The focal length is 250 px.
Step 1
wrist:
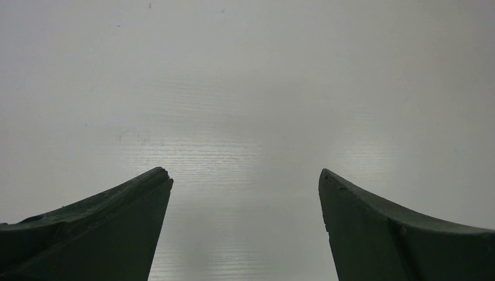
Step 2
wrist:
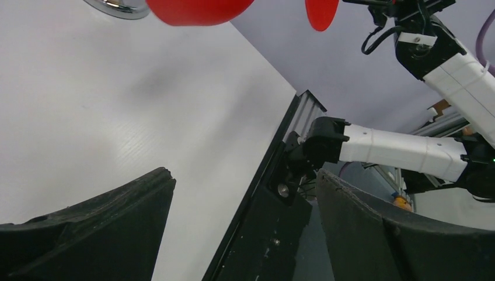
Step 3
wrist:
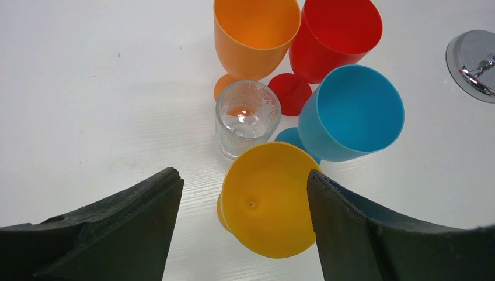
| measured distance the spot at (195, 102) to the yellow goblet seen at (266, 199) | 19 centimeters. |
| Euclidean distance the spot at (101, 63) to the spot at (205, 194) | 25 centimeters. |
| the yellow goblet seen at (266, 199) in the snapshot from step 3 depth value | 27 centimeters. |
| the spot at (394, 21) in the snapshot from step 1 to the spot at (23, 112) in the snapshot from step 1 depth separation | 11 centimeters. |
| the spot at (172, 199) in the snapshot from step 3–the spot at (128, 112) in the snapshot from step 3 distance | 27 centimeters. |
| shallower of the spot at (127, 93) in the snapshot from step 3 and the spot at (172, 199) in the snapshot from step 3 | The spot at (172, 199) in the snapshot from step 3. |
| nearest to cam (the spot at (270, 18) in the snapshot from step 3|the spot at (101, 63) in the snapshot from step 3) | The spot at (270, 18) in the snapshot from step 3. |
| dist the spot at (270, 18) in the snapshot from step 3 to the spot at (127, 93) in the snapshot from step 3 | 23 centimeters. |
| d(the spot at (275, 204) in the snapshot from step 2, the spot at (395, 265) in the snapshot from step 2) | 44 centimeters. |
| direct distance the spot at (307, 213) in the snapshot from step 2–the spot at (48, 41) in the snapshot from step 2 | 55 centimeters. |
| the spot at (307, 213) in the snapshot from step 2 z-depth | 55 centimeters. |
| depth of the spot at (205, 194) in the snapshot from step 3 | 34 centimeters. |
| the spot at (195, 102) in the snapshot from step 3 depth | 37 centimeters. |
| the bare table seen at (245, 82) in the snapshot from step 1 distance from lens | 32 centimeters. |
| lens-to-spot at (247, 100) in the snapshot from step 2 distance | 59 centimeters. |
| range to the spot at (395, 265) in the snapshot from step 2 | 6 centimeters. |
